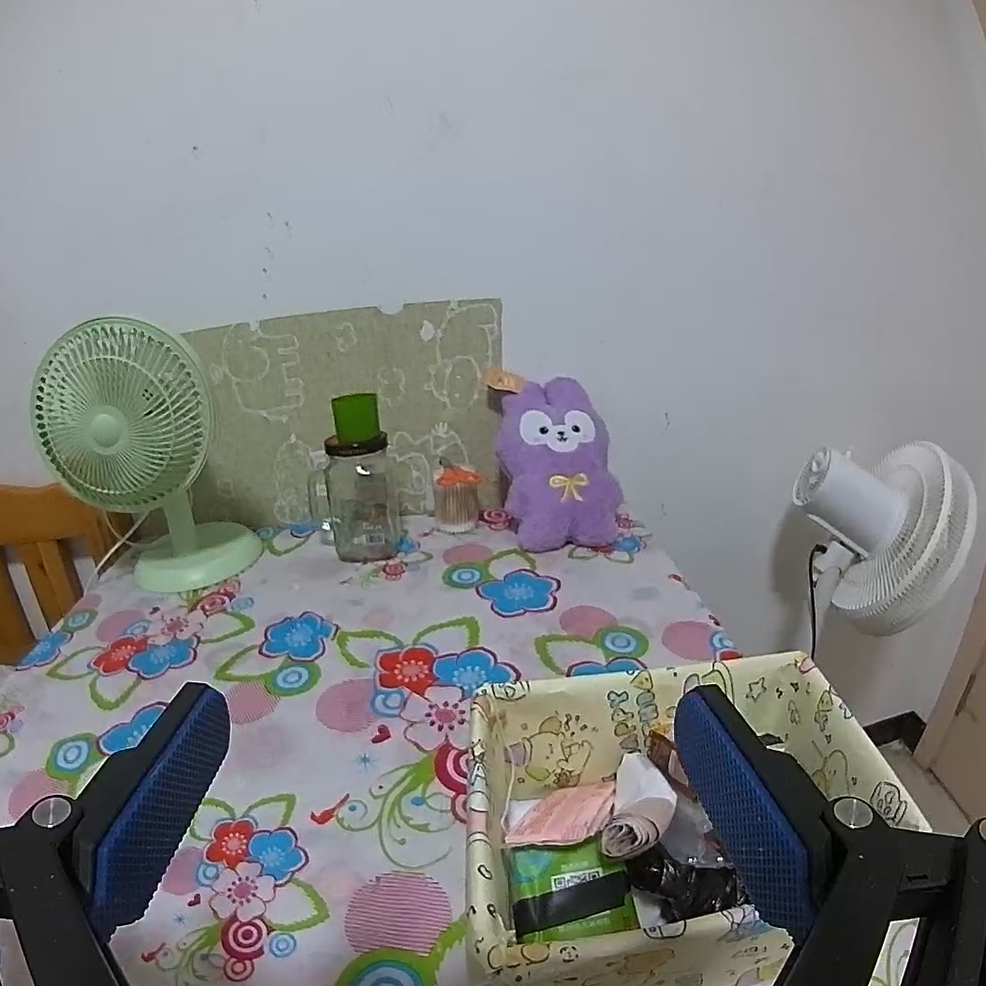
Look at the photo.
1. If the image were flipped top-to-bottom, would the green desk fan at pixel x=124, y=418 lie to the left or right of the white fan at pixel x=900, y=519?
left
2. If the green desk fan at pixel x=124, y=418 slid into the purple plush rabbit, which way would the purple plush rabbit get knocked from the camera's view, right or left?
right
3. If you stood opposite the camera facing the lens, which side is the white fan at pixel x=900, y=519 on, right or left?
left
